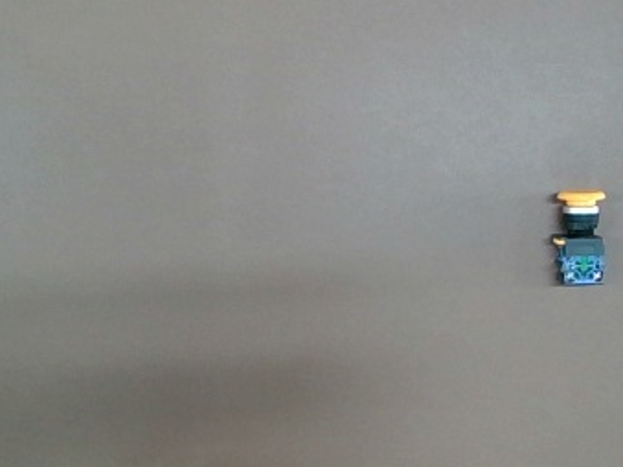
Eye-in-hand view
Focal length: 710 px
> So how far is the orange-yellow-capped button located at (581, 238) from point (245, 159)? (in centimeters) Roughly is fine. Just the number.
29
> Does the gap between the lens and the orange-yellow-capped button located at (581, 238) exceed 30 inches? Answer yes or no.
no
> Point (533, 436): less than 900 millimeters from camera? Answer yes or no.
yes
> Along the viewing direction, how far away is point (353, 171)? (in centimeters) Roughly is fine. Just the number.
60
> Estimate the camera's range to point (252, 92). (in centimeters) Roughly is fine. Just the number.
60
